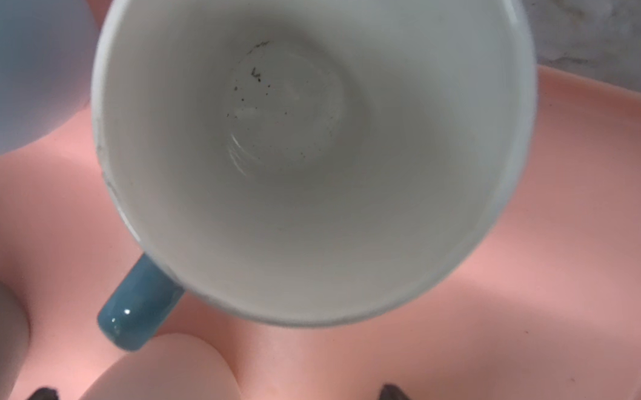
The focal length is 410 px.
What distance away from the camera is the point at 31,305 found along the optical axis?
7.06 inches

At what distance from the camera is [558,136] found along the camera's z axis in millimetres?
196

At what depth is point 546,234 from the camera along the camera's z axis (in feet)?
0.67

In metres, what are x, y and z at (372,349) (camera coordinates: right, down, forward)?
(0.021, 0.064, 0.205)

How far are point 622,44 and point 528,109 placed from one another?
14.6 cm

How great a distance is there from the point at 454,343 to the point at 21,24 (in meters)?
0.20

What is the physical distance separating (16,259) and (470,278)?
0.699ft

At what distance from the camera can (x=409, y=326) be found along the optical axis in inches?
8.07

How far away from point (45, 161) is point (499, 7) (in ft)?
0.60

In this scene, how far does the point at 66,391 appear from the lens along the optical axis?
19.0 cm

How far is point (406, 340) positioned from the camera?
8.11 inches

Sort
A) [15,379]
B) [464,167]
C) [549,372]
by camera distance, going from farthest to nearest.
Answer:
[549,372] → [15,379] → [464,167]

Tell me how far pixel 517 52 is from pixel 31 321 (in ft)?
0.72

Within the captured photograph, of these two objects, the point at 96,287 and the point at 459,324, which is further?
the point at 459,324

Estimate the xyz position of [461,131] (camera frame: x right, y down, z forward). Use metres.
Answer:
(0.027, -0.014, 0.094)

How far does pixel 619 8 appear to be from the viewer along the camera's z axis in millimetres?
192

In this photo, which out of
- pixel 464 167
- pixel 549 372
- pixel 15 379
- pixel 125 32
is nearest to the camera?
pixel 125 32

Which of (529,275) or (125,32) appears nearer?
(125,32)

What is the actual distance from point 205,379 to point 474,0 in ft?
0.47

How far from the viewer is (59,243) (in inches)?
6.91

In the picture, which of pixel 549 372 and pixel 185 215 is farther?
pixel 549 372

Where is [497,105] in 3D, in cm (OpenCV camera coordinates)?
(3.1, -1.6, 8.5)

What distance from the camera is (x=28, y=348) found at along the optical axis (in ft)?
0.60
